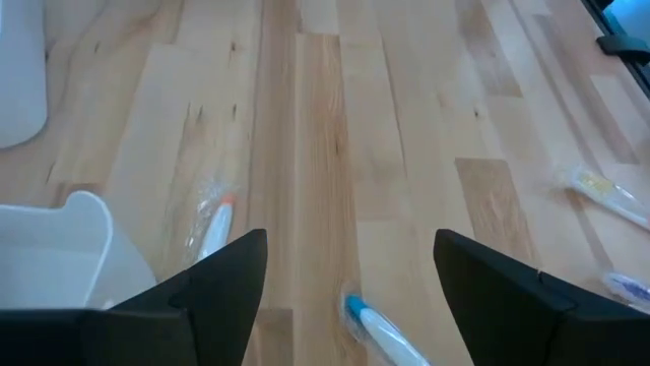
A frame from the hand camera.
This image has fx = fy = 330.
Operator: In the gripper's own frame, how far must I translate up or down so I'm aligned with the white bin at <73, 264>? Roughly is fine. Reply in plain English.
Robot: Move 2 inches down.
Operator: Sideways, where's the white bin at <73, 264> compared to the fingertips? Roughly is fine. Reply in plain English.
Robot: I'd say 6 inches left.
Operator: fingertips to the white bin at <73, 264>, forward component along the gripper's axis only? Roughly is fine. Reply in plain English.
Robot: That'd be 3 inches.
